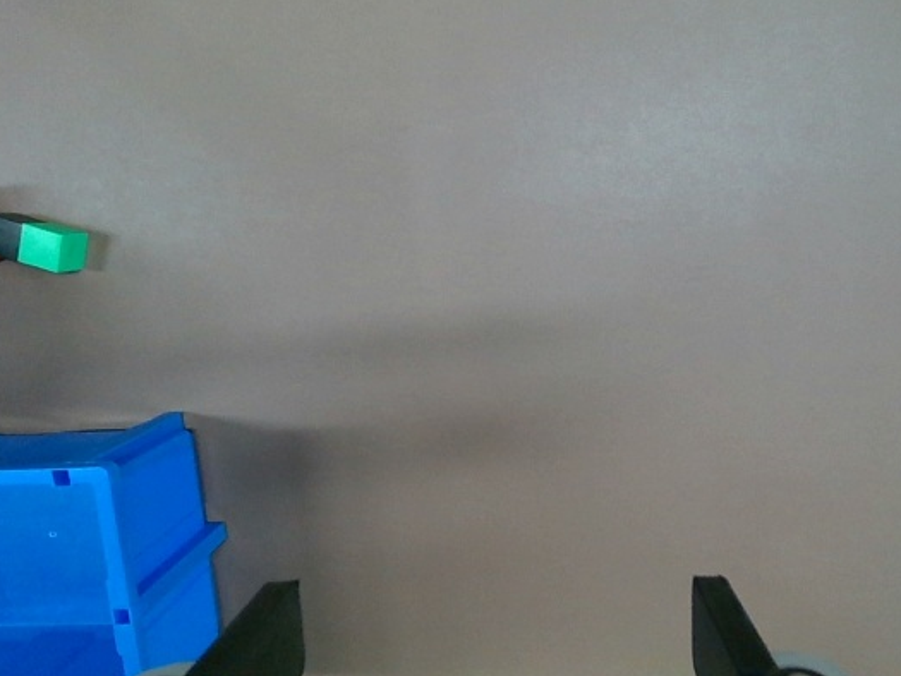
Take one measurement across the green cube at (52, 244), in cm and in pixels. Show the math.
Actual size ~ 4.0 cm
Edges: (49, 272), (55, 226)
Size in pixels = sqrt((55 - 49)**2 + (272 - 226)**2) = 46 px
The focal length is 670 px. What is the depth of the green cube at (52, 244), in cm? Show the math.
Distance = focal length * actual size / size in pixels = 670 * 4.0 / 46 = 58.3 cm
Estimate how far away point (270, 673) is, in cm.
13.1
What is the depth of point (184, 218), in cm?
60.4
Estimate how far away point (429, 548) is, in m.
0.66
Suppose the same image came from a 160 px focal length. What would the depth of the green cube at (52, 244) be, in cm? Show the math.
Distance = focal length * actual size / size in pixels = 160 * 4.0 / 46 = 13.9 cm
